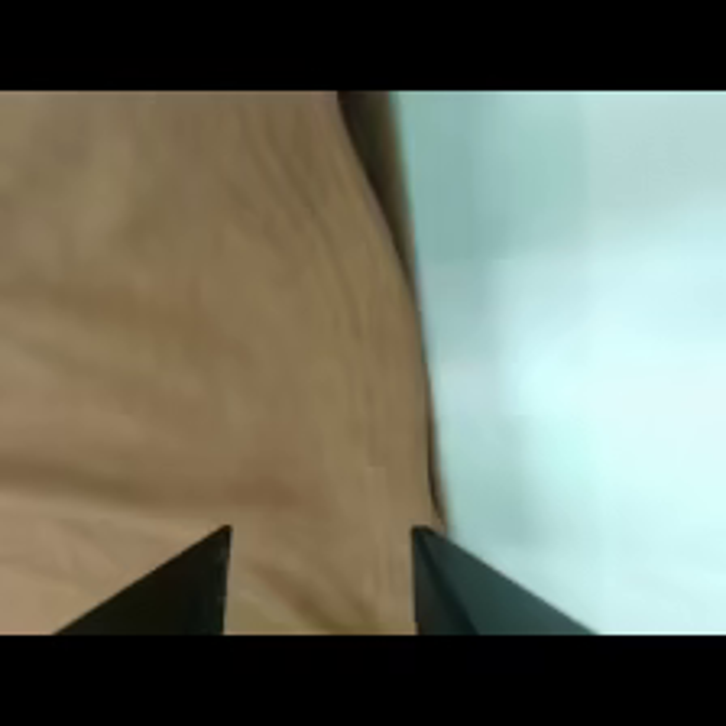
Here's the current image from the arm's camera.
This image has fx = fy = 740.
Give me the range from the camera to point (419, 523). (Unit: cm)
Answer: approx. 22.4cm
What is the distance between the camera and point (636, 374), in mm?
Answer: approx. 165mm
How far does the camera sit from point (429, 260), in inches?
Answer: approx. 6.9in
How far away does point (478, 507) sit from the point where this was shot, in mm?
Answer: approx. 209mm
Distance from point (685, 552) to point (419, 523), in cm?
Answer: approx. 7.2cm
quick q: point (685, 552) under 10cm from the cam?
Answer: no
